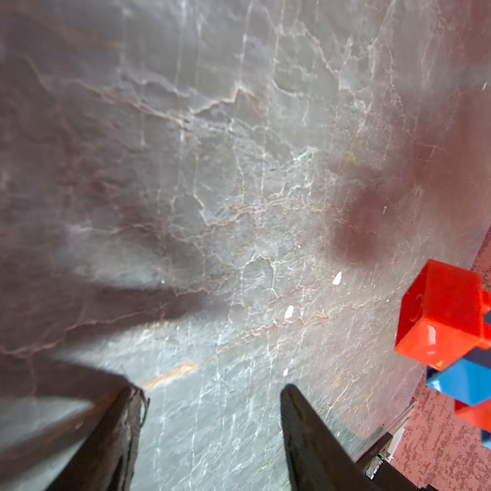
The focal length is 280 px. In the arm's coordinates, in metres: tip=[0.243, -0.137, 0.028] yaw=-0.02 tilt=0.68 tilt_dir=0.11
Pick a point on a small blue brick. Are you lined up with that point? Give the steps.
Small blue brick: pixel (489, 372)
Spot straight below the gripper: (181, 368)
Gap right in the picture: about 0.096 m
Gap up in the picture: about -0.004 m
Picture right, in the arm's axes = (cos(yaw), sin(yaw)) = (cos(-0.02), sin(-0.02)) = (1.000, -0.020)
Picture up, in the arm's axes = (-sin(yaw), cos(yaw)) = (0.020, 1.000)
Move = gap right * picture right + gap up * picture up = 0.096 * (1.000, -0.020) + (-0.004) * (0.020, 1.000) = (0.096, -0.006) m
New position = tip + move = (0.243, -0.137) + (0.096, -0.006) = (0.339, -0.143) m
Length of the move = sqrt(0.096^2 + (-0.006)^2) = 0.096 m
Lined up (within 0.02 m)? 0.096 >= 0.02, so no
